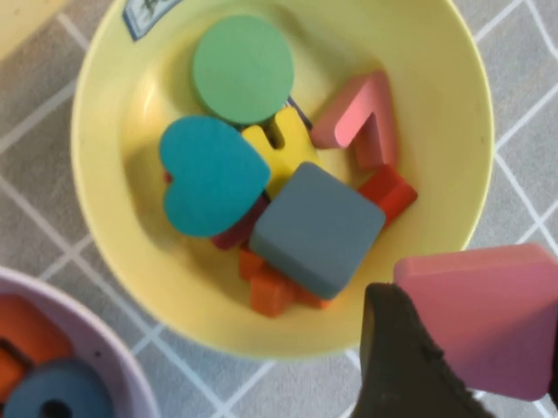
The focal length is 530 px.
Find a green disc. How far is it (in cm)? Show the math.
Location: (241, 69)
Endpoints: (192, 70), (294, 70)
Size in the image = 294 - 192 = 102 px
Real size ~ 3.2 cm
Distance from the camera = focal length * real size / size in the image = 530 * 3.2 / 102 = 16.6 cm
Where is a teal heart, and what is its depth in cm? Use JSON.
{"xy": [208, 174], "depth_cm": 15.8}
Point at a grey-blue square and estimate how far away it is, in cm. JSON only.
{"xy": [319, 229], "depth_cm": 15.5}
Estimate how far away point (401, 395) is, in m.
0.07
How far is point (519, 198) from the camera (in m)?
0.21
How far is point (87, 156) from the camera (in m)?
0.13
